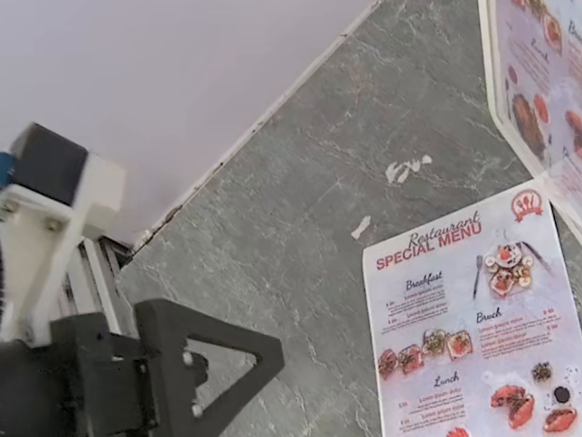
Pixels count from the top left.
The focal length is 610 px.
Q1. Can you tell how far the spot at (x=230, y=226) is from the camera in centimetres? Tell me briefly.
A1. The depth is 55.3 centimetres.

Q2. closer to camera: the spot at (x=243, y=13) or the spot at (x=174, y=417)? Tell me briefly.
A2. The spot at (x=174, y=417) is closer.

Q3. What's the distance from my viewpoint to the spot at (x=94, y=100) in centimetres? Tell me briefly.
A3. I'd estimate 55.5 centimetres.

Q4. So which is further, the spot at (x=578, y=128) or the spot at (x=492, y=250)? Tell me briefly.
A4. I think the spot at (x=492, y=250).

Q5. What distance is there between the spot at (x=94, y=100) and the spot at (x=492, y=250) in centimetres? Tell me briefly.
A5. Around 35.4 centimetres.

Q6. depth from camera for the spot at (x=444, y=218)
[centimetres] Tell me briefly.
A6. Somewhere near 42.3 centimetres.

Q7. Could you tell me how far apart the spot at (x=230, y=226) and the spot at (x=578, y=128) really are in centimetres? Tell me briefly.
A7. My estimate is 33.3 centimetres.

